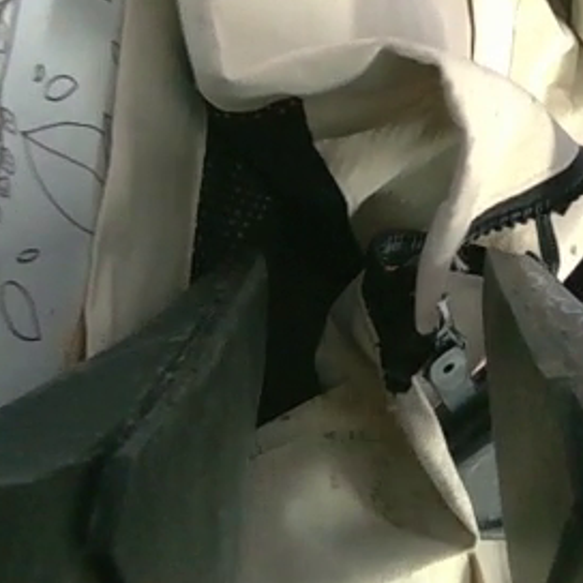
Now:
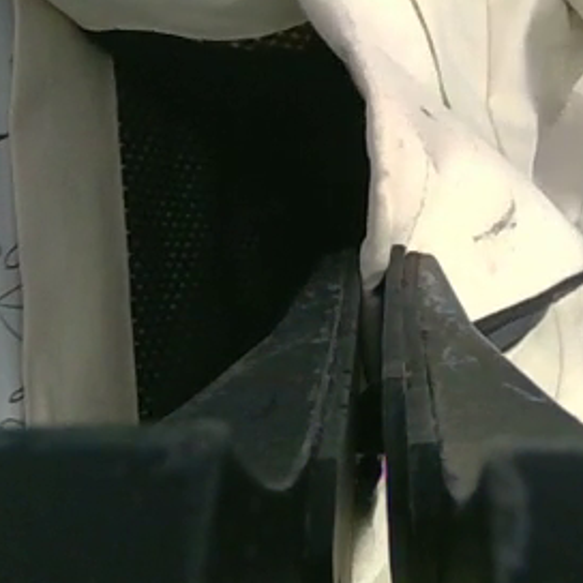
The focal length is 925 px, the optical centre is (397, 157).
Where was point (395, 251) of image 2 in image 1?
moved
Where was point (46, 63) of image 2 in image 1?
out of view
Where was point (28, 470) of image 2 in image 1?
on the gripper
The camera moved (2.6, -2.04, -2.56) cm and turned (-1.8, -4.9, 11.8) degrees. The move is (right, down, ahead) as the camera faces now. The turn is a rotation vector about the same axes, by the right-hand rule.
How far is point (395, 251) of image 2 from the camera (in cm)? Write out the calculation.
Same point in image 1: it moved, so can't triangulate
Estimated depth ≈ 13.7 cm
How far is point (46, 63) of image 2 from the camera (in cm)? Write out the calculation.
Same point in image 1: out of view, so can't triangulate
Estimated depth ≈ 16.0 cm
